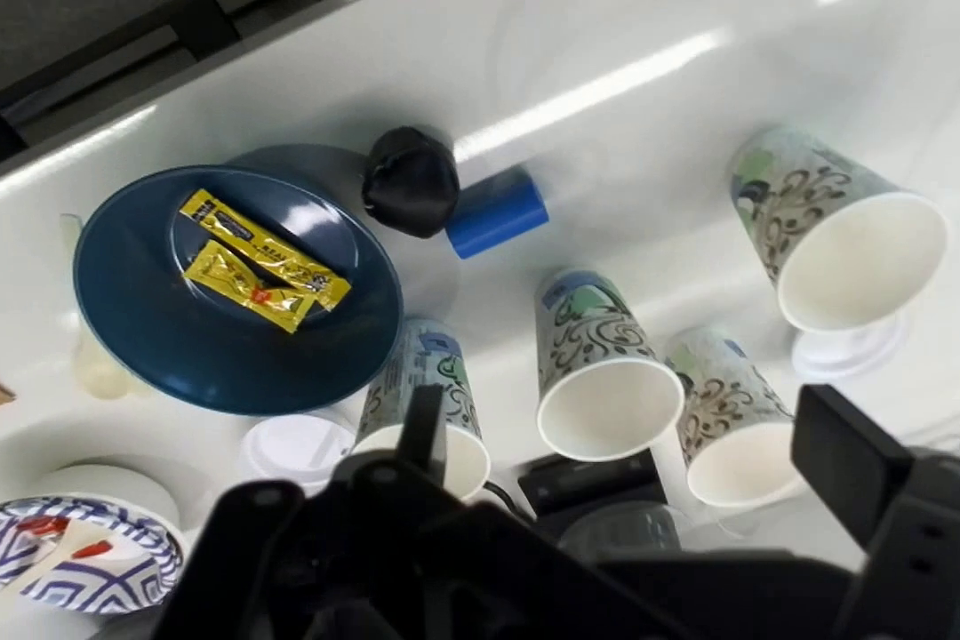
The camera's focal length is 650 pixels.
> How much is the width of the block? A rough figure will do.
roughly 6 centimeters
> Camera-to-bowl range? A rough figure will do.
roughly 39 centimeters
